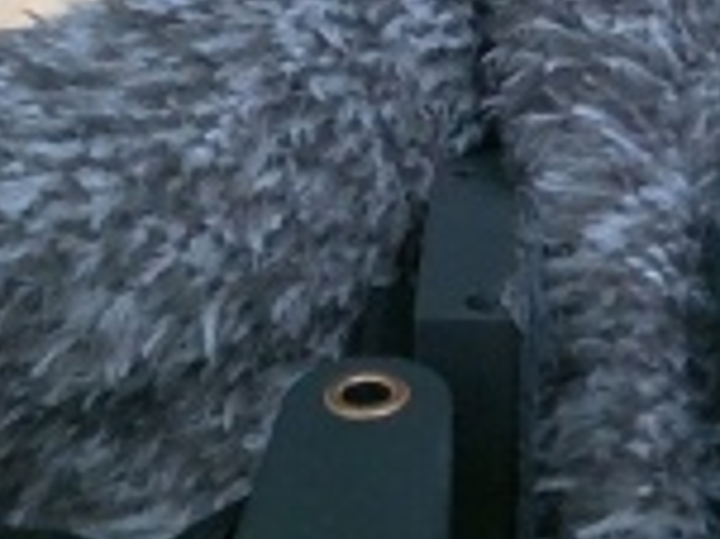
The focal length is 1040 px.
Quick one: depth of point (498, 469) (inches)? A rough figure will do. About 3 inches.
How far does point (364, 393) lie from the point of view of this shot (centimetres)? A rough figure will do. The depth is 7 centimetres.
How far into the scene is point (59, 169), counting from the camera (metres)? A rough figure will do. Roughly 0.09 metres.
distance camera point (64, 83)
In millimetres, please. The depth is 92 millimetres.
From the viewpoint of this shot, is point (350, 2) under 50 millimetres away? No
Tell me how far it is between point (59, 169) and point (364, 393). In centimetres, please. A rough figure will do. Straight line: 3 centimetres.
